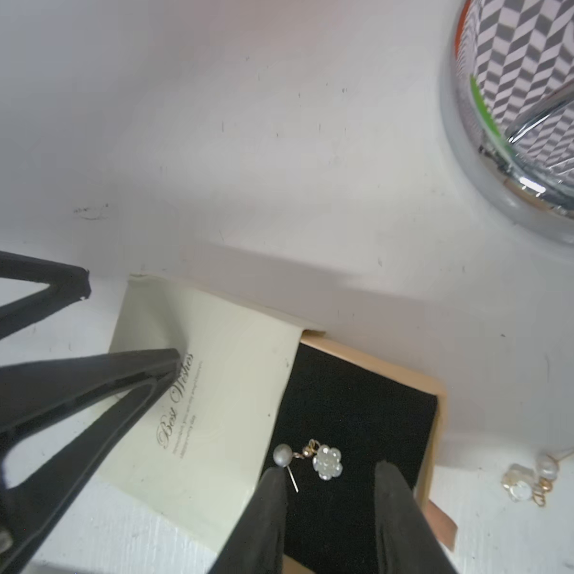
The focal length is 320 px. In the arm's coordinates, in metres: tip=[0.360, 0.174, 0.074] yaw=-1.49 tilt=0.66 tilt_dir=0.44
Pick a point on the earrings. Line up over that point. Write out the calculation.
Earrings: pixel (325, 462)
Going straight down, the gripper lands at: (328, 449)
Error right in the image ≈ -0.001 m
Error up in the image ≈ -0.004 m
Image right, in the arm's axes = (cos(yaw), sin(yaw)) = (cos(-1.49), sin(-1.49)) = (0.081, -0.997)
Image up, in the arm's axes = (-sin(yaw), cos(yaw)) = (0.997, 0.081)
Move = error right × image right + error up × image up = -0.001 × (0.081, -0.997) + (-0.004) × (0.997, 0.081) = (-0.004, 0.001) m
New position = tip + move = (0.360, 0.174) + (-0.004, 0.001) = (0.356, 0.175) m
Length of the move = √((-0.004)² + 0.001²) = 0.004 m
Already lined up (within 0.02 m)? 0.004 < 0.02, so yes
